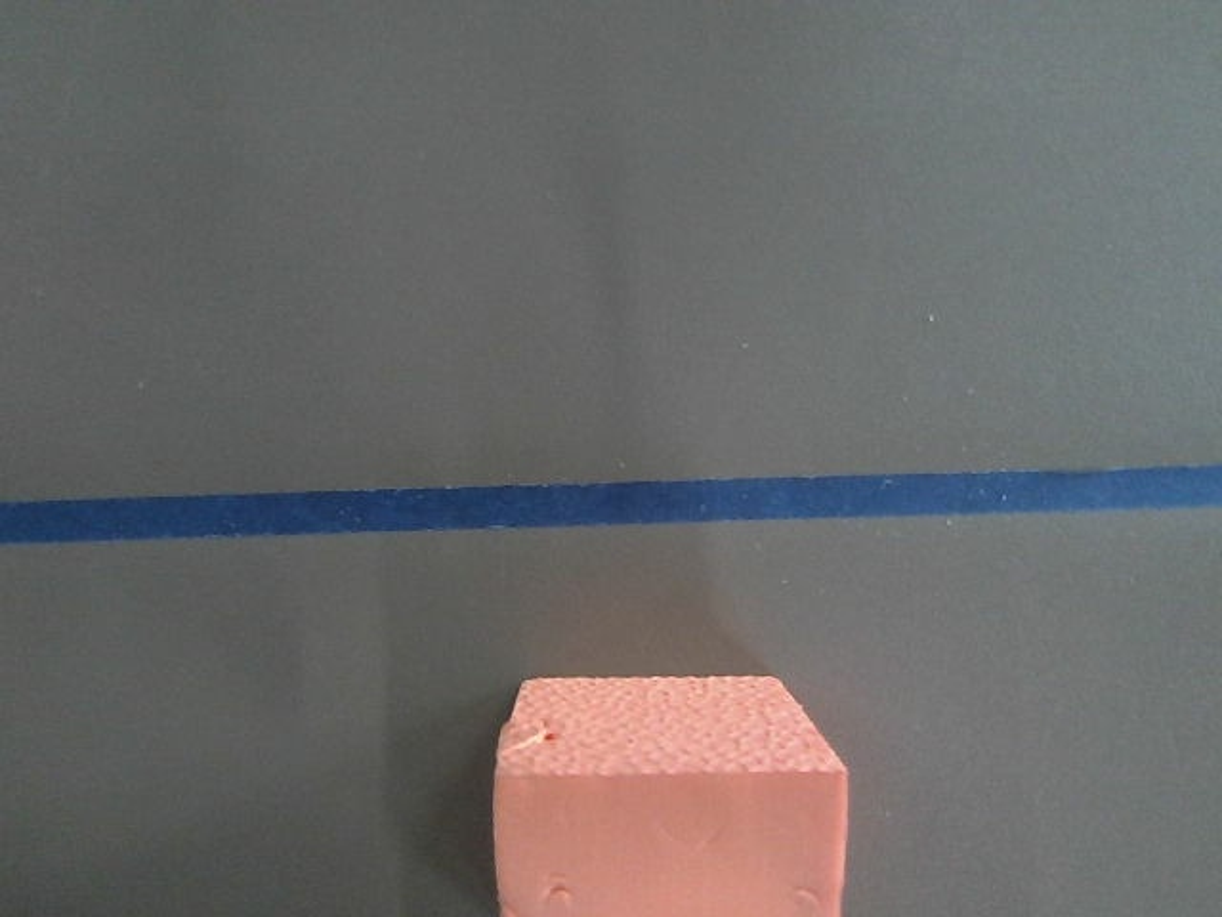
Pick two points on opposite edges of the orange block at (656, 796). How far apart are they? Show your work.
Real size ≈ 6.0 cm
Opposite edges: (495, 796), (846, 796)
Size in the image = 846 − 495 = 351 px
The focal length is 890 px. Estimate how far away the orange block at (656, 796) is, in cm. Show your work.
Depth = focal length × real size / size in the image = 890 × 6.0 / 351 = 15.2 cm
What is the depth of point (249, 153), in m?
0.204
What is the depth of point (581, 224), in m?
0.205
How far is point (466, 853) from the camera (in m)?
0.206
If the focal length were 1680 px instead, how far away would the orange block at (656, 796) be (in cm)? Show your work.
Depth = focal length × real size / size in the image = 1680 × 6.0 / 351 = 28.7 cm
